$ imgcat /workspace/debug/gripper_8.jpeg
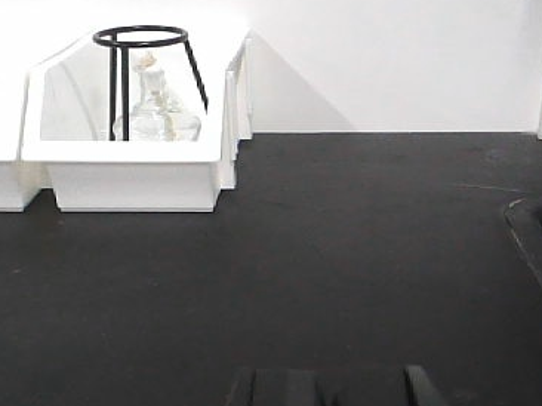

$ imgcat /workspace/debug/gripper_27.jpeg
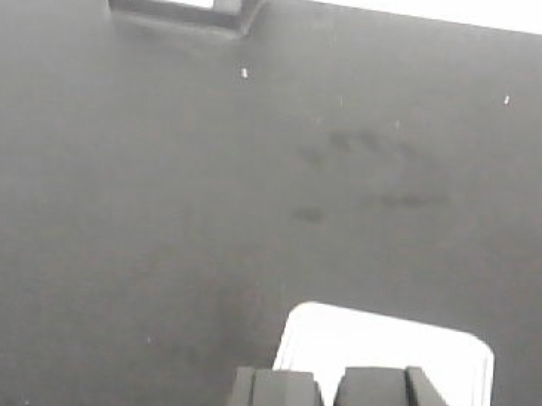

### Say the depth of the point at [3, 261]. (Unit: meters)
0.573

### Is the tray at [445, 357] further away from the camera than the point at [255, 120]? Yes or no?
No

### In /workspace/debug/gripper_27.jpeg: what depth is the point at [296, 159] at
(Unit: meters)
0.654

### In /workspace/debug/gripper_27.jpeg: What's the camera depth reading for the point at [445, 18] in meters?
0.814

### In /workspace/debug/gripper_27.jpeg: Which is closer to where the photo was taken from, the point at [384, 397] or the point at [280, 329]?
point at [384, 397]

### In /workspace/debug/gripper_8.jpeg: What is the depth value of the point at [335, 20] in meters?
0.755

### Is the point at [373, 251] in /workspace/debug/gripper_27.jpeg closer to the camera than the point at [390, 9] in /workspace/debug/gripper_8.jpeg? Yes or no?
Yes

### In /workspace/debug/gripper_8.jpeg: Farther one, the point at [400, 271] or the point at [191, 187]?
point at [191, 187]

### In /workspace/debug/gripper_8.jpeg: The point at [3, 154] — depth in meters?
0.587

